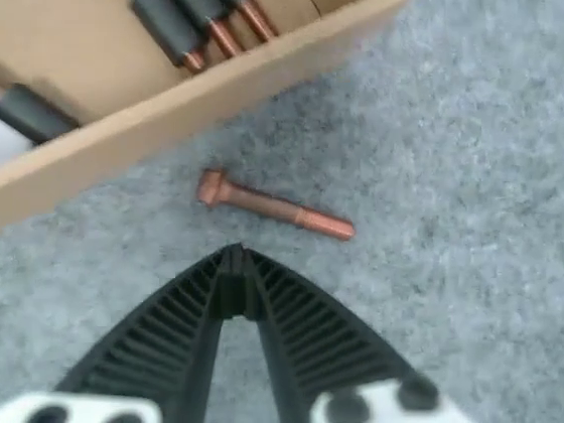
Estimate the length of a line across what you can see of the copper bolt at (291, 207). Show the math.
True size ≈ 7.3 cm
Edge pixels: (200, 184), (349, 222)
Size in pixels = sqrt((349 - 200)^2 + (222 - 184)^2) = 154 px
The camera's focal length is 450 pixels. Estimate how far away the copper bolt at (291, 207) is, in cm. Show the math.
Distance from the camera = focal length * true size / size in pixels = 450 * 7.3 / 154 = 21.3 cm
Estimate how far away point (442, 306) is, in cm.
22.6
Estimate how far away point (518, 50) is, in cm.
25.4
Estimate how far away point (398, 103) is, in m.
0.235
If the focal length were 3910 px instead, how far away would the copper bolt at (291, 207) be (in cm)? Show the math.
Distance from the camera = focal length * true size / size in pixels = 3910 * 7.3 / 154 = 185.3 cm
